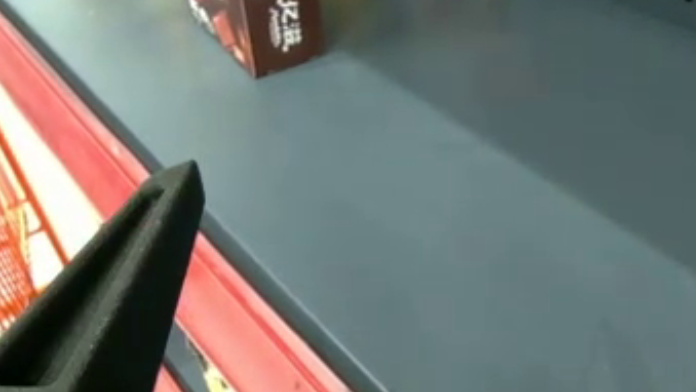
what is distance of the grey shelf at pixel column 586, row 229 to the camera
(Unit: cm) ~27.1 cm
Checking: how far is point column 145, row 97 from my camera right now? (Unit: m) ~0.360 m
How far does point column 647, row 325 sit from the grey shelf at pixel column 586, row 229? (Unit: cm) ~5.1 cm
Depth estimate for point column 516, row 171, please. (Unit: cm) ~29.9 cm
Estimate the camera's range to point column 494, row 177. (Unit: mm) ~297 mm
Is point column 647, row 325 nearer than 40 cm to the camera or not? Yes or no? yes
